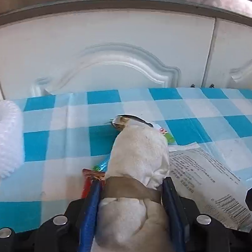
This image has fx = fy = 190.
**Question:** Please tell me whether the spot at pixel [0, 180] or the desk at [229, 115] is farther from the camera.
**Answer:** the desk at [229, 115]

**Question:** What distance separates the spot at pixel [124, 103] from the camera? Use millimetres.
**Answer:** 319 mm

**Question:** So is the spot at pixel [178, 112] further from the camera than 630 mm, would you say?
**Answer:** no

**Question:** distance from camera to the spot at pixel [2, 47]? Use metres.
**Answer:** 0.252 m

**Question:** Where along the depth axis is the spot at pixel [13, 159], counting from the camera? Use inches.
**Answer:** 7.2 in

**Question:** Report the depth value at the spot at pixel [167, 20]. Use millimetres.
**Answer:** 292 mm

